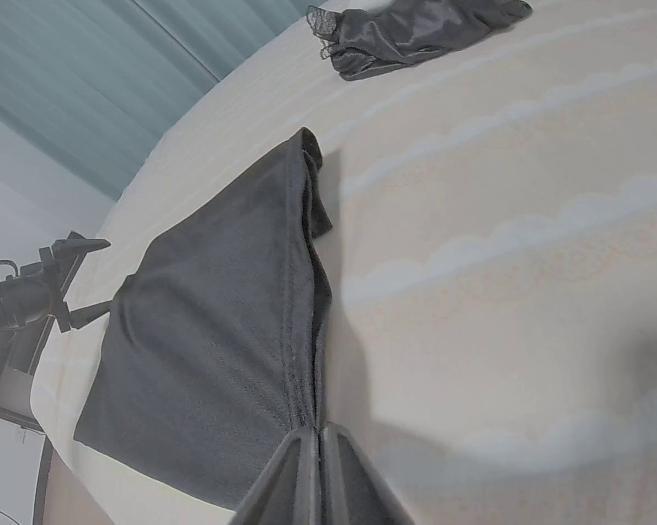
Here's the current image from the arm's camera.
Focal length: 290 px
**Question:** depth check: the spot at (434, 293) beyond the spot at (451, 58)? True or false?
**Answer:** false

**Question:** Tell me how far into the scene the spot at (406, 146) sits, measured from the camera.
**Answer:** 17.0 cm

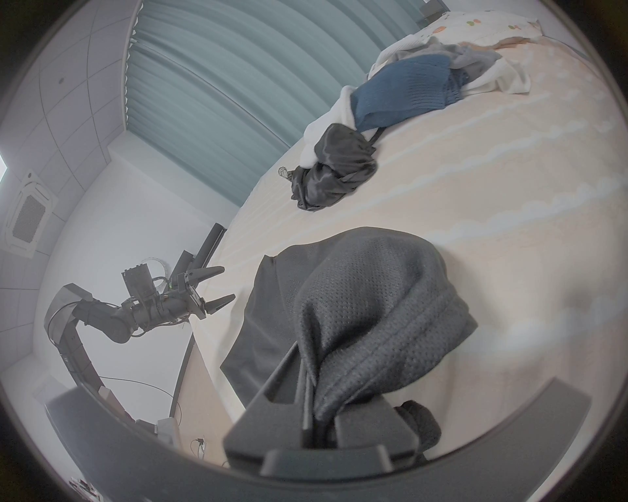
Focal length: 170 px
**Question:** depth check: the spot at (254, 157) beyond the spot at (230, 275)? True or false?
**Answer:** true

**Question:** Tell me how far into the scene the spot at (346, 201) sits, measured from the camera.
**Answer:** 24.2 cm

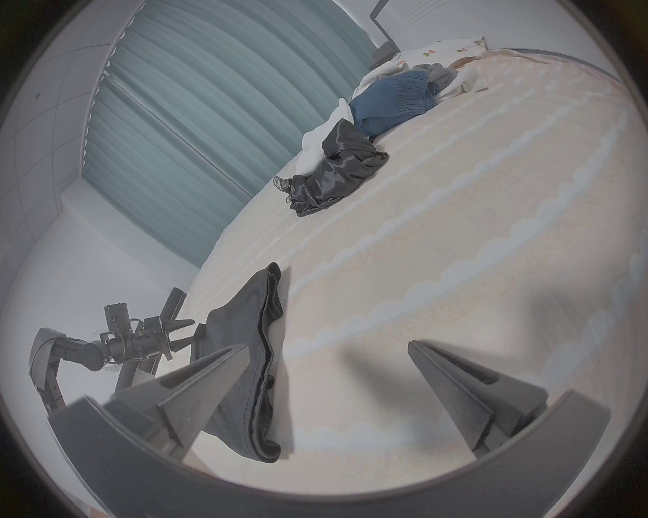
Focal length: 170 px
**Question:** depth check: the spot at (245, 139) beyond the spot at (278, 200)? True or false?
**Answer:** true

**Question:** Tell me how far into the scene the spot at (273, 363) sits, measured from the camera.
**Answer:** 16.3 cm

